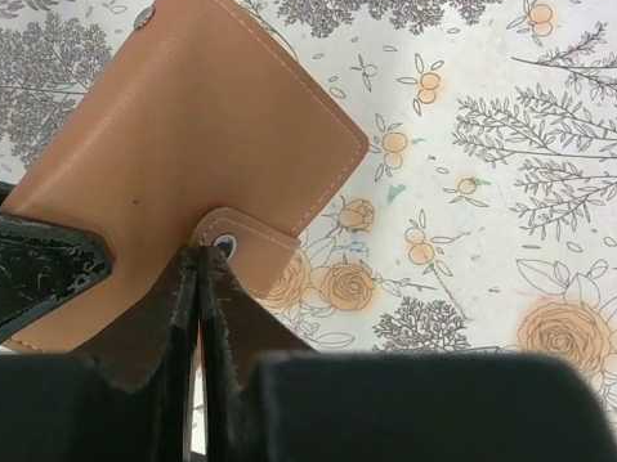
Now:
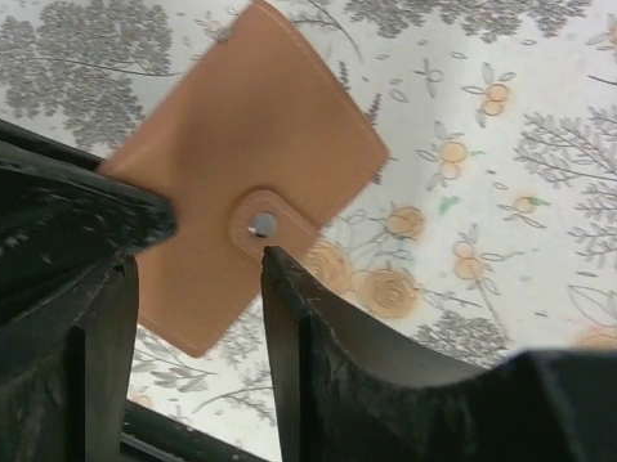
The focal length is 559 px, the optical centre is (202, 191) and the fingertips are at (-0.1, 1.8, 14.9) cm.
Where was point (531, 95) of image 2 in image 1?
[461, 81]
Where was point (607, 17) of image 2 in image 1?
[522, 1]
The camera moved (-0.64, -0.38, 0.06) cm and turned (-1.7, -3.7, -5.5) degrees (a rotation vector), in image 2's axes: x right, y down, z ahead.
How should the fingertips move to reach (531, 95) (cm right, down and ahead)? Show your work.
In image 1: (461, 81)
Lens distortion: small, but the point shifts too little to triangulate reliably
Depth ≈ 27.7 cm
Right of the camera ≈ 16.5 cm
Down from the camera ≈ -4.8 cm
From the fingertips = (right, down, depth) − fingertips = (16.5, -4.8, 27.7) − (-0.1, 1.8, 14.9) = (16.6, -6.6, 12.8) cm
Would the fingertips close on that exact spot? no
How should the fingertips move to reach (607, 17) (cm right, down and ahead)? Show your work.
In image 1: (522, 1)
Lens distortion: too large to triangulate
Depth ≈ 26.6 cm
Right of the camera ≈ 19.6 cm
Down from the camera ≈ -8.4 cm
From the fingertips = (right, down, depth) − fingertips = (19.6, -8.4, 26.6) − (-0.1, 1.8, 14.9) = (19.7, -10.2, 11.7) cm
Would the fingertips close on that exact spot? no
